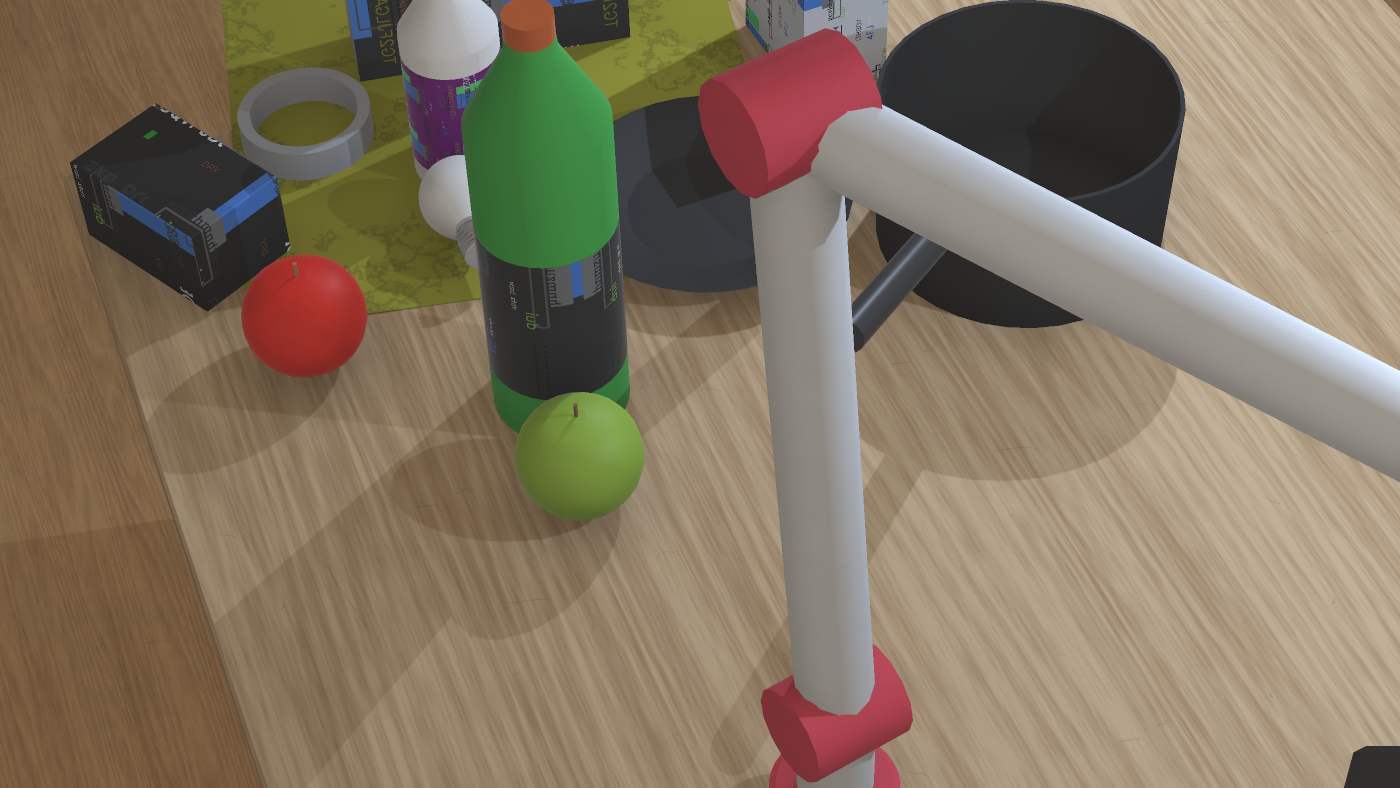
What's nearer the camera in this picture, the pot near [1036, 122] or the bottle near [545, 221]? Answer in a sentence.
Checking the pot near [1036, 122] against the bottle near [545, 221], the one with less depth is the bottle.
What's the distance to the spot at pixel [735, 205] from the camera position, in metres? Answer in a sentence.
The range from the camera to the spot at pixel [735, 205] is 1.81 meters.
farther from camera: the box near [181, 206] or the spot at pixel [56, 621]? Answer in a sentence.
Between the box near [181, 206] and the spot at pixel [56, 621], the greater distance from the camera belongs to the spot at pixel [56, 621].
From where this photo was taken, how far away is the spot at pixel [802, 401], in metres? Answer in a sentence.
The distance between the lens and the spot at pixel [802, 401] is 1.23 meters.
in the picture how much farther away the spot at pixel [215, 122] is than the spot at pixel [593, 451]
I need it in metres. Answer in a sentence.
The spot at pixel [215, 122] sits deeper in the scene than the spot at pixel [593, 451], by 1.41 meters.
